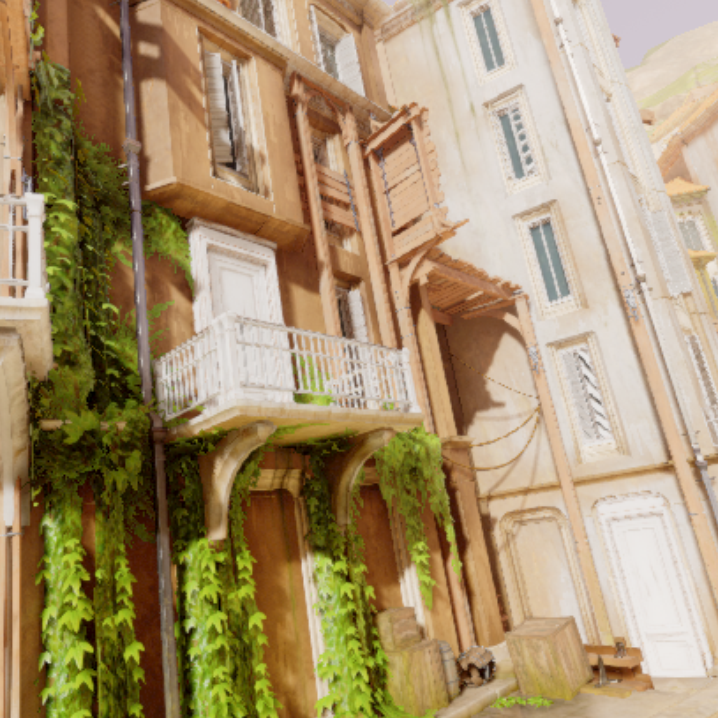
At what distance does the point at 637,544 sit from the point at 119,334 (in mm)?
12305

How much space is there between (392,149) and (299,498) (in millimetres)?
8830

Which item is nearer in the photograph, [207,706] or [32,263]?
[32,263]

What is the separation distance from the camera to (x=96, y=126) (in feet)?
28.3

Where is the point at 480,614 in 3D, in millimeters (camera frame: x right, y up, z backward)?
(2373, -5068, -11074)

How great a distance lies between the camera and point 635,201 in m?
15.1

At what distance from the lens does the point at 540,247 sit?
16.4 meters

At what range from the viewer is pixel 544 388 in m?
14.6

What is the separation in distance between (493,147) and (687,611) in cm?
1313

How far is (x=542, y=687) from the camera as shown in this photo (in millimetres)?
9048

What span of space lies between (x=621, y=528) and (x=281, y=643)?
9.26m

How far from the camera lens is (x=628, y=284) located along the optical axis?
46.5 feet

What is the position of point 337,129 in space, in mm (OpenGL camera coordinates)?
(-547, 5414, -13630)

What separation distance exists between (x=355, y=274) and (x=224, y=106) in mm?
4108

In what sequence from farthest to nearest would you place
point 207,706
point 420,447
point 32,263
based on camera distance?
point 420,447, point 207,706, point 32,263

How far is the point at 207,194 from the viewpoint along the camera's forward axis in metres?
8.99

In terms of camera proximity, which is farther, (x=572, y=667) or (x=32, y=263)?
(x=572, y=667)

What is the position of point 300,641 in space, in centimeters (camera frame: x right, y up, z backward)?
(-89, -422, -820)

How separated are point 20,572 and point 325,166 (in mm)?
10535

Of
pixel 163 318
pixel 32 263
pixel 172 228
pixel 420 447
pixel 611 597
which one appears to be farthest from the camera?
pixel 611 597

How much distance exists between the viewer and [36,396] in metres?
6.08

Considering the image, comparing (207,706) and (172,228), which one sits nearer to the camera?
(207,706)

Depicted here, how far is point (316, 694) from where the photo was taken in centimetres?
810
